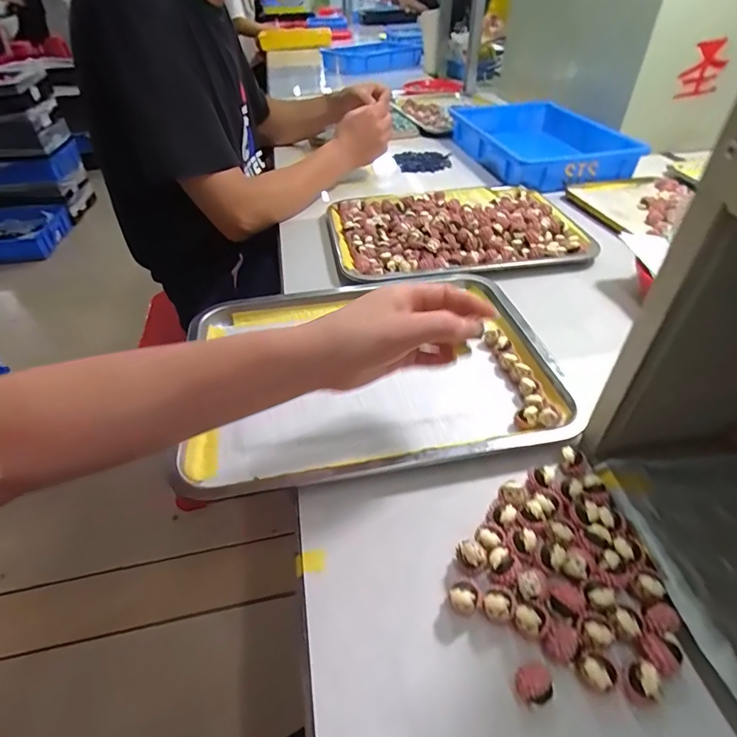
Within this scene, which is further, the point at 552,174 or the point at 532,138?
the point at 532,138

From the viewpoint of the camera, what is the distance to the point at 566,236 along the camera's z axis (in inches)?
24.58

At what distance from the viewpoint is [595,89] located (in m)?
1.318

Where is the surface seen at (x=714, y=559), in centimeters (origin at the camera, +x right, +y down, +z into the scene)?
(22.3, 12.3, 28.4)

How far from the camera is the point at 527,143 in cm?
105.7

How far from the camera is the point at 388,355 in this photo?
0.307m

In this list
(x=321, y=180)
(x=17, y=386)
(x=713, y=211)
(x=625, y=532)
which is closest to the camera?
(x=713, y=211)

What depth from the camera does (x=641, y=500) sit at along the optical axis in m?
0.314

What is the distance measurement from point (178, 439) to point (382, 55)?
2006mm

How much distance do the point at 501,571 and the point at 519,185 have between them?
68.1 centimetres

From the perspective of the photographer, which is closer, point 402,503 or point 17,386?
point 17,386

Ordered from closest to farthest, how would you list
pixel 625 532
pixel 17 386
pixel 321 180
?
pixel 17 386 < pixel 625 532 < pixel 321 180

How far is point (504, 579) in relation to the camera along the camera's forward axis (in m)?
0.277

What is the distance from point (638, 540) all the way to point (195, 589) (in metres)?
1.068

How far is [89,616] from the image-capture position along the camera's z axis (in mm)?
1066

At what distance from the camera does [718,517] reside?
1.004 feet

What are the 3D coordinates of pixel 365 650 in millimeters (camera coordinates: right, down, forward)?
(-2, 168, 263)

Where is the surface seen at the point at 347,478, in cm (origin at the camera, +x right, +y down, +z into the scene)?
(-1.6, 8.4, 33.6)

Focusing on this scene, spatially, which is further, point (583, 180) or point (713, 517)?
point (583, 180)

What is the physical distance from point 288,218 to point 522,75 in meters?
1.130

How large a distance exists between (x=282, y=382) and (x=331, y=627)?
156 mm

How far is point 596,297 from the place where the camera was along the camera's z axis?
549 millimetres

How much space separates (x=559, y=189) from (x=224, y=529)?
3.758 ft
